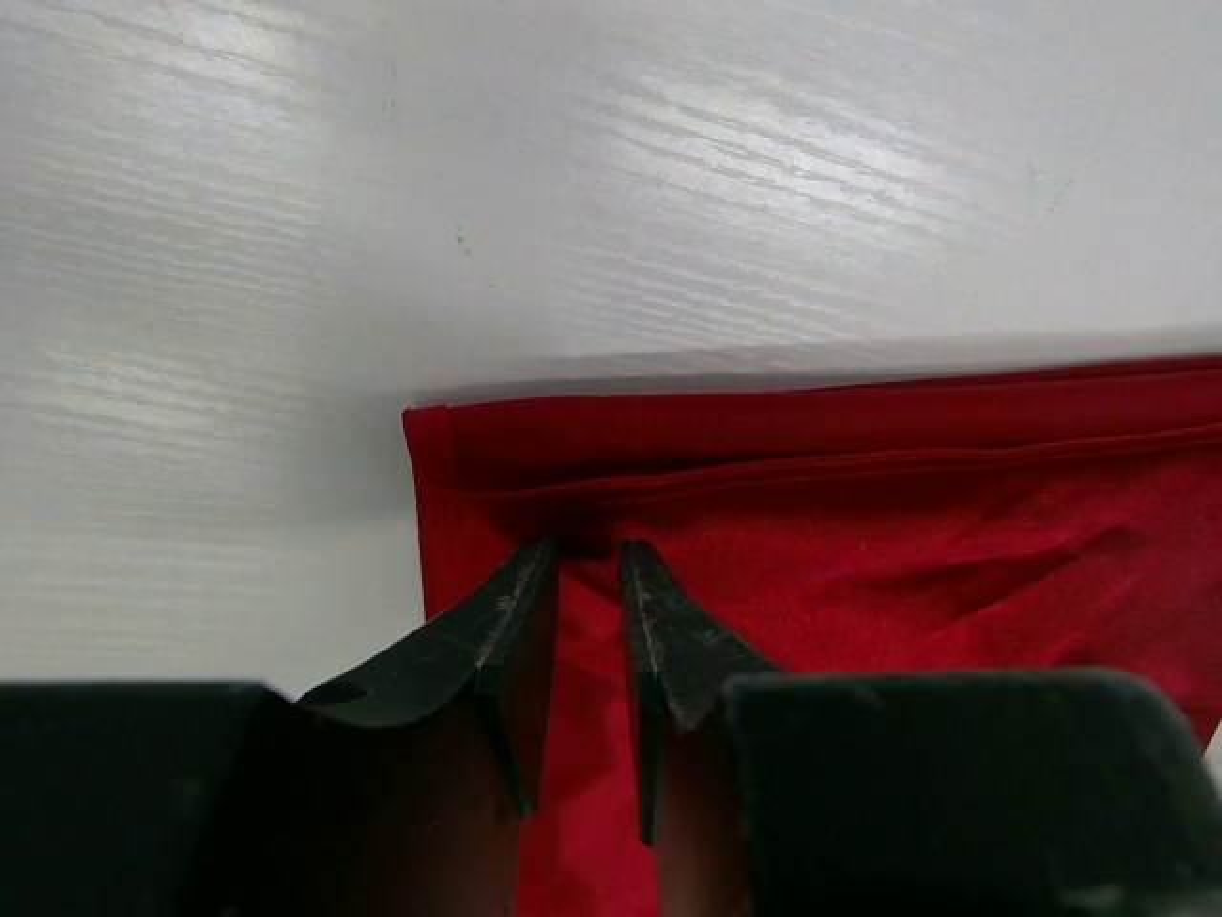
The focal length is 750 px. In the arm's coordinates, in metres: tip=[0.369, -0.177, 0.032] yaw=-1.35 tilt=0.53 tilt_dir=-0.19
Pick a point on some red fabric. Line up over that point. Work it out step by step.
Red fabric: at (1003, 520)
Going straight down, the gripper lands at: (571, 512)
Error right in the picture ≈ 0.114 m
Error up in the picture ≈ -0.015 m
Picture right, in the arm's axes = (cos(yaw), sin(yaw)) = (cos(-1.35), sin(-1.35)) = (0.219, -0.976)
Picture up, in the arm's axes = (-sin(yaw), cos(yaw)) = (0.976, 0.219)
Move = error right × picture right + error up × picture up = 0.114 × (0.219, -0.976) + (-0.015) × (0.976, 0.219) = (0.010, -0.115) m
Goal = tip + move = (0.369, -0.177) + (0.010, -0.115) = (0.379, -0.292) m
Distance to move = √(0.010² + (-0.115)²) = 0.115 m
Lined up already (within 0.02 m)? 0.115 ≥ 0.02, so no
